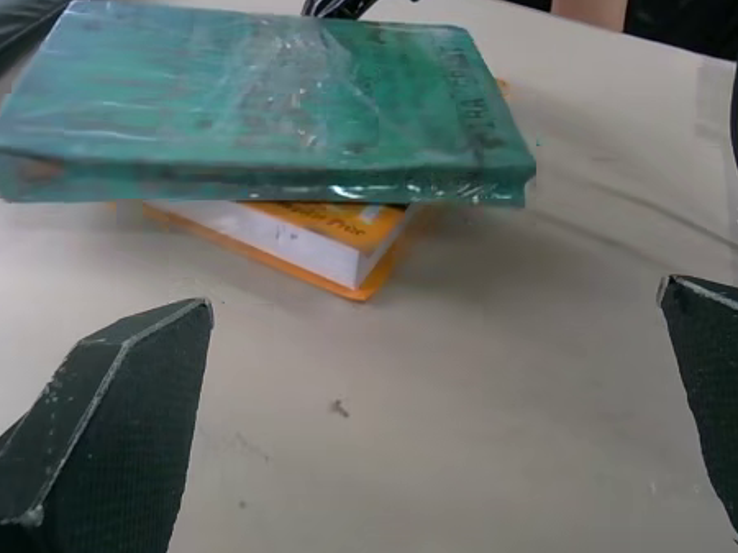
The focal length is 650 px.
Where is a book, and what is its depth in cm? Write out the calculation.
Location: (143, 100)
Opposite edges: (6, 100), (506, 103)
Size in the image = sqrt((506 - 6)**2 + (103 - 100)**2) = 500 px
Physical size ~ 24.0 cm
Depth = focal length * physical size / size in the image = 650 * 24.0 / 500 = 31.2 cm
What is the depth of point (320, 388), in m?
0.25
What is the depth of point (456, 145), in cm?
30.4
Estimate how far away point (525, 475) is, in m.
0.23
